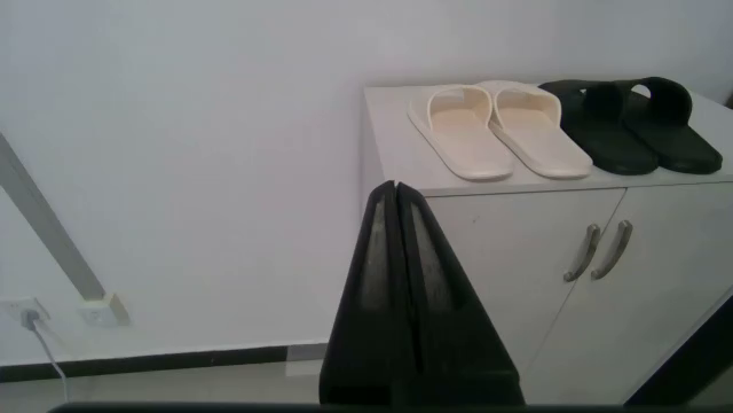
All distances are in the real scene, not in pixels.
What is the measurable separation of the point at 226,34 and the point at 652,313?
0.633 meters

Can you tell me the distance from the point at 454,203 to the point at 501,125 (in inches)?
4.37

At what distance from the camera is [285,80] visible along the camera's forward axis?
484mm

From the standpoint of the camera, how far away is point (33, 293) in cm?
64.7

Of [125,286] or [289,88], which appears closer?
[289,88]

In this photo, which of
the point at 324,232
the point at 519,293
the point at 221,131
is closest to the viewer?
the point at 519,293

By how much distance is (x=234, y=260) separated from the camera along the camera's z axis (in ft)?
2.152

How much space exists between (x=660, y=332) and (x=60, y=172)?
856 millimetres

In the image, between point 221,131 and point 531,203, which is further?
point 221,131

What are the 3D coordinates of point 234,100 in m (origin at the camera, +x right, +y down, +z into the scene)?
(-0.173, -0.144, 0.489)

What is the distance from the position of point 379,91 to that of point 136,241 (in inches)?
17.98

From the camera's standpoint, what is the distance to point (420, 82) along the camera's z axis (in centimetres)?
51.2

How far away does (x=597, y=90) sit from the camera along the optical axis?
39.7cm

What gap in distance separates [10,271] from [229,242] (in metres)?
0.361

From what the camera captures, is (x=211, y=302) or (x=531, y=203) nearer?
(x=531, y=203)

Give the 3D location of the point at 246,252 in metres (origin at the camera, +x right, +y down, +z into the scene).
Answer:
(-0.207, 0.074, 0.649)

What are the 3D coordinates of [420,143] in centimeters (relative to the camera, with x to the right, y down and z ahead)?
(5.3, -6.4, 36.3)

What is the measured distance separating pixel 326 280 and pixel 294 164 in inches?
10.15

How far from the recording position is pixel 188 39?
17.38 inches

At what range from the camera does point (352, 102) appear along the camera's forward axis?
51.2 cm

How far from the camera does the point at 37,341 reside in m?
0.721

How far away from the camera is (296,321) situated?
0.785 metres

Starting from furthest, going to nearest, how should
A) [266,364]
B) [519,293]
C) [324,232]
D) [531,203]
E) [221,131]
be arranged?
1. [266,364]
2. [324,232]
3. [221,131]
4. [519,293]
5. [531,203]
